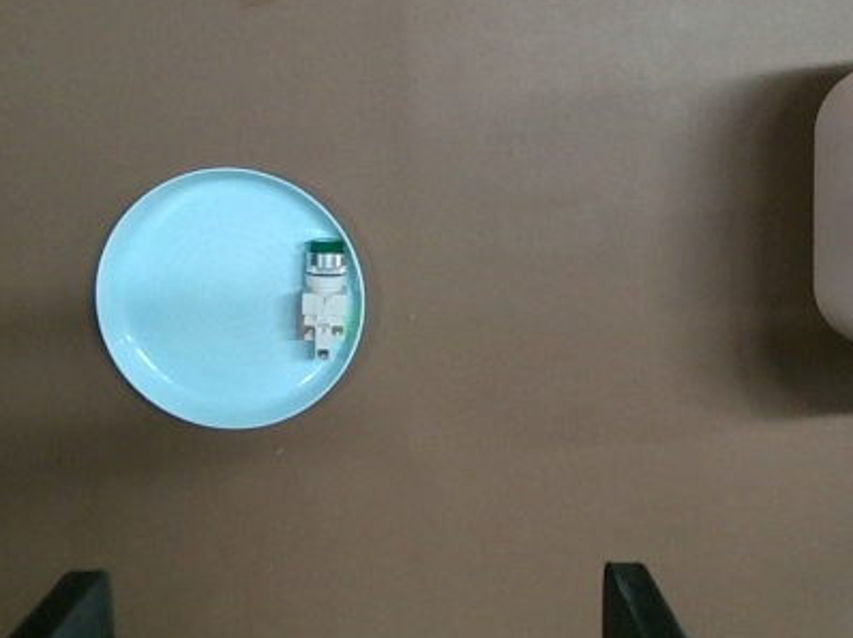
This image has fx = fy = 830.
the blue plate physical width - 18.5 centimetres
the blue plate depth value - 58.7 centimetres
